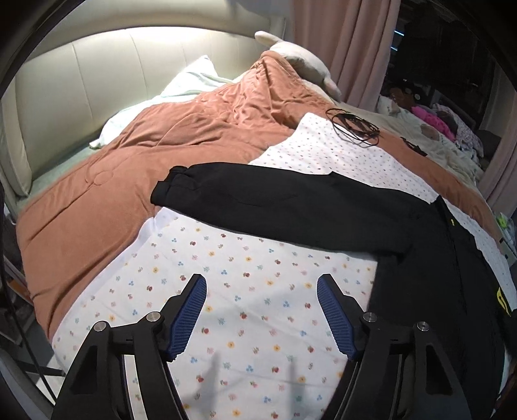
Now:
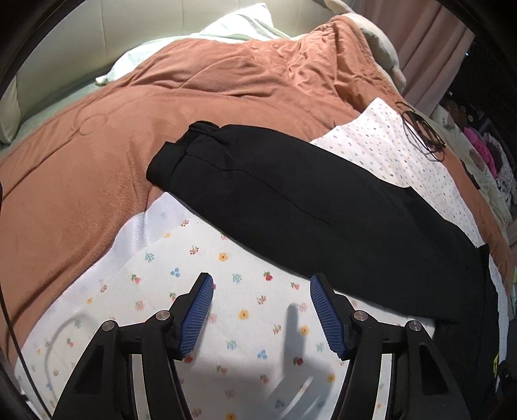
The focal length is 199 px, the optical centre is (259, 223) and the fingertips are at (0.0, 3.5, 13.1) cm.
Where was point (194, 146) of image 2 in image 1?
[175, 181]
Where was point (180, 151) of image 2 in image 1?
[167, 184]
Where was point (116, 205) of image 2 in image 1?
[136, 218]
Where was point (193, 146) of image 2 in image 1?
[174, 181]
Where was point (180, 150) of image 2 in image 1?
[167, 184]
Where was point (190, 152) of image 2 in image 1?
[173, 184]
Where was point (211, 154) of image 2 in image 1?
[185, 183]
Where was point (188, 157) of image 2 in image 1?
[172, 187]
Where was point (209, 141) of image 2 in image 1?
[183, 176]
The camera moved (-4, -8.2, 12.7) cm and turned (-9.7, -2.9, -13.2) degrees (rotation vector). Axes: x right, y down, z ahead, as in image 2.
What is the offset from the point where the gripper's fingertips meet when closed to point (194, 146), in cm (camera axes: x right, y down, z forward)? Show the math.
Match in image 1: (175, 181)
Lens distortion: too large to triangulate
Depth: about 18.8 cm
Right of the camera: about -6.8 cm
Down from the camera: about -8.0 cm
From the fingertips = (right, down, depth) - fingertips = (-6.8, -8.0, 18.8) - (0.0, 3.5, 13.1) = (-6.8, -11.5, 5.7) cm
Would the fingertips close on that exact spot? no
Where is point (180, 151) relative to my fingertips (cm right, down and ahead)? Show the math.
Match in image 1: (167, 184)
Lens distortion: too large to triangulate
Depth: about 18.1 cm
Right of the camera: about -8.0 cm
Down from the camera: about -7.3 cm
From the fingertips = (right, down, depth) - fingertips = (-8.0, -7.3, 18.1) - (0.0, 3.5, 13.1) = (-8.0, -10.8, 5.0) cm
Would the fingertips close on that exact spot? no
